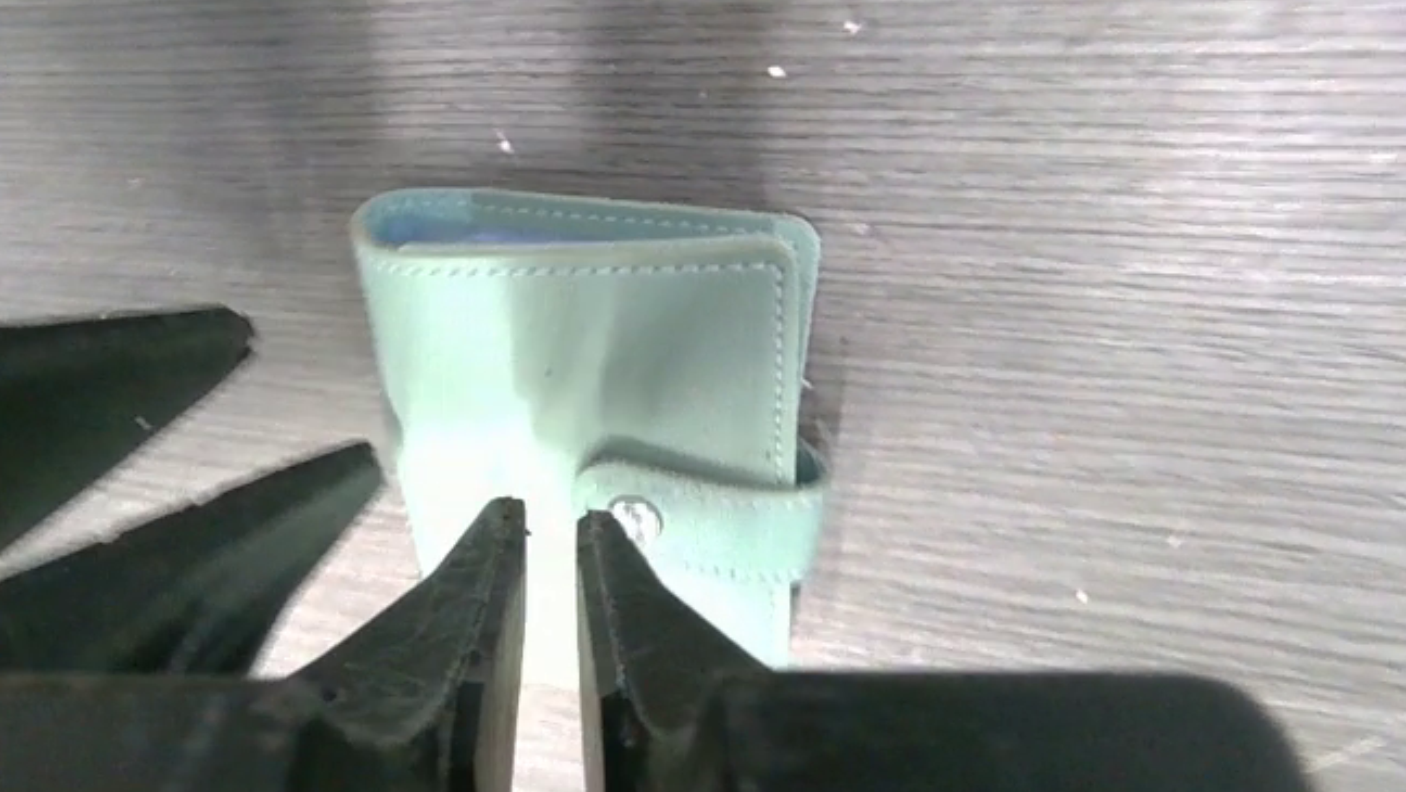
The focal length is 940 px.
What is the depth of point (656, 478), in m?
0.16
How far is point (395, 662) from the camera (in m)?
0.08
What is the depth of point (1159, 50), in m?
0.12
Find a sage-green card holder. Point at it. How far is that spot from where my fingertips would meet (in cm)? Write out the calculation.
Where the fingertips would meet: pixel (547, 524), depth ≈ 14.9 cm
Sage-green card holder: pixel (591, 326), depth ≈ 14.4 cm
Ahead = object depth − fingertip depth = 14.4 − 14.9 = -0.5 cm
Right of the fingertips ≈ 0.7 cm
Down from the fingertips ≈ -3.1 cm
Distance = √(ahead² + right² + down²) = √((-0.5)² + 0.7² + (-3.1)²) = 3.2 cm
